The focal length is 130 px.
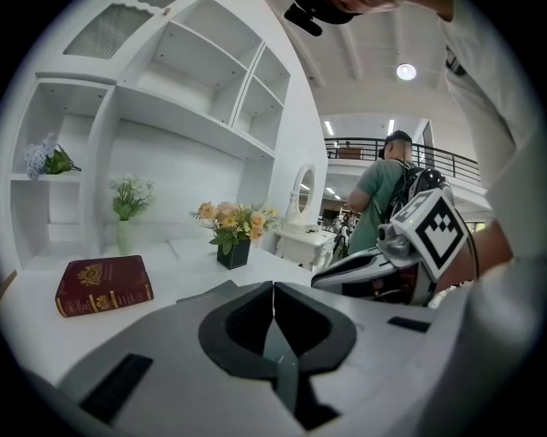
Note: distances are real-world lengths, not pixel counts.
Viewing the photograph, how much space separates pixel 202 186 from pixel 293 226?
3.036 feet

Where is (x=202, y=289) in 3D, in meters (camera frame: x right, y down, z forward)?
(-0.190, 0.193, 0.298)

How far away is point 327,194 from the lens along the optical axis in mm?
4854

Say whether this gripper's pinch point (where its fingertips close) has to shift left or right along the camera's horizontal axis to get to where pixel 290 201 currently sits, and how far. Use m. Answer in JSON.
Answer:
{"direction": "right", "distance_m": 0.185}

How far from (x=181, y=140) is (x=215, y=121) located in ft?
0.826

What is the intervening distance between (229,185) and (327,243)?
3.902 ft

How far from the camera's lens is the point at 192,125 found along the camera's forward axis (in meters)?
0.375

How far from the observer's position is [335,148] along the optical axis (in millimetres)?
3758

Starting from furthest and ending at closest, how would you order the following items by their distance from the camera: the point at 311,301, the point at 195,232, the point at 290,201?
1. the point at 290,201
2. the point at 195,232
3. the point at 311,301

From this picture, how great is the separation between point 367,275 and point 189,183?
71.7 centimetres

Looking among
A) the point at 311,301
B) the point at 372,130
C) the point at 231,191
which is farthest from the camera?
the point at 372,130

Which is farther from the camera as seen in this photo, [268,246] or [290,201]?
[290,201]

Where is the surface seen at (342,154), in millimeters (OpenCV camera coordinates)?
(2270, -2111, 3642)

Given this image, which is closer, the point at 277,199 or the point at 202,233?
the point at 202,233

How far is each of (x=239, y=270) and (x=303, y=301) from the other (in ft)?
1.392

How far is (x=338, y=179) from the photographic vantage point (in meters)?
4.298

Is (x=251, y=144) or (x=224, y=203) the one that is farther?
(x=251, y=144)

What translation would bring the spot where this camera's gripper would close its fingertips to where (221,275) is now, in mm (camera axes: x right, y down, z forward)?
(-174, 133, 278)

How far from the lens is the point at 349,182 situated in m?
4.057

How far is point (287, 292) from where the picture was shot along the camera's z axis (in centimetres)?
8.5

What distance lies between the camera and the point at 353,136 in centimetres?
357.5

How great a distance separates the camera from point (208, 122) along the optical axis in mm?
361

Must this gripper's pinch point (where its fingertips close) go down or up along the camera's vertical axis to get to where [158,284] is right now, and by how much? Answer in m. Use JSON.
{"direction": "down", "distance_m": 0.121}

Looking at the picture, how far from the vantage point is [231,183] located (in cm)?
75.6

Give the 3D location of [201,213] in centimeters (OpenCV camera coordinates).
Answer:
(-17.2, -1.2, 28.9)

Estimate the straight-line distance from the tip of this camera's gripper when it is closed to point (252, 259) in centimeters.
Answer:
47.1

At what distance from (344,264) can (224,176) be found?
2.393 feet
